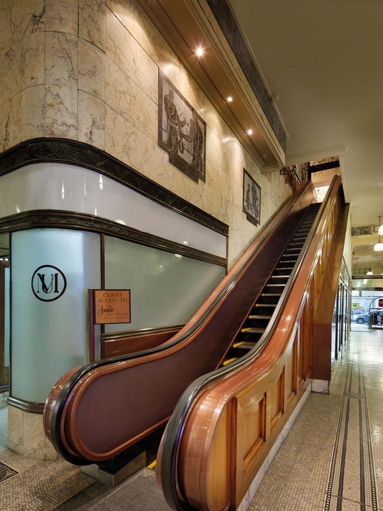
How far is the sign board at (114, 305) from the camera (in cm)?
241.4
